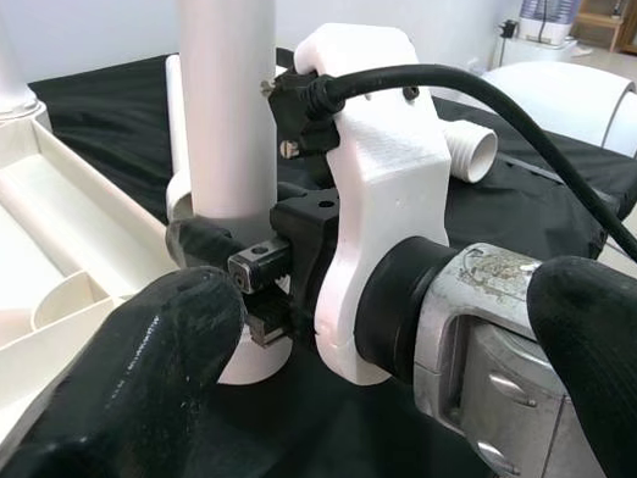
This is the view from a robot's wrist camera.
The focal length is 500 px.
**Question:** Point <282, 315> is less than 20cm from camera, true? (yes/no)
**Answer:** yes

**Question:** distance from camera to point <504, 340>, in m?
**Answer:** 0.12m

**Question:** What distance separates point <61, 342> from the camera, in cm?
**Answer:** 21cm

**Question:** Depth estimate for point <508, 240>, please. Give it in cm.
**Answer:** 35cm

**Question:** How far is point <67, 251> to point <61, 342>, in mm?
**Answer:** 62mm

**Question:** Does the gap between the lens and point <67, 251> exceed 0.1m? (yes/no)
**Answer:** yes

